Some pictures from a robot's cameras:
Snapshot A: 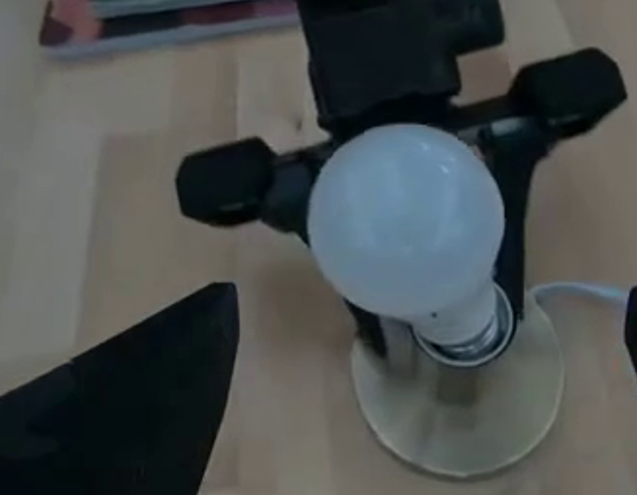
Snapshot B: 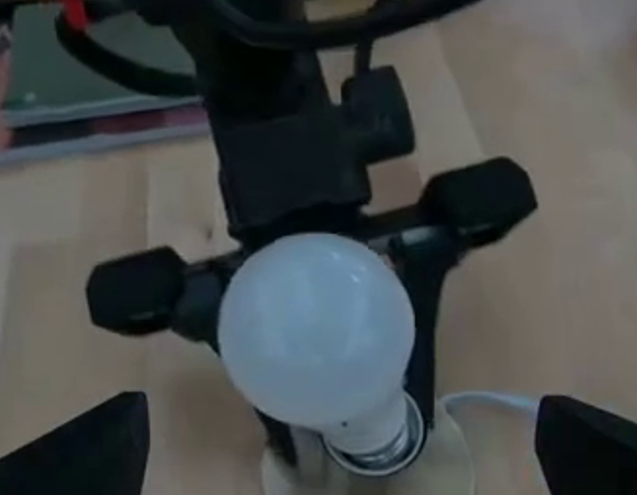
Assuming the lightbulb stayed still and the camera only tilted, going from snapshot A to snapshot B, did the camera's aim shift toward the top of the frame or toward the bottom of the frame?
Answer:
toward the top of the frame
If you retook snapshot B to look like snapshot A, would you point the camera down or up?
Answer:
down
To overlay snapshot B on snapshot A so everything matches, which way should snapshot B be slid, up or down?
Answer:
up
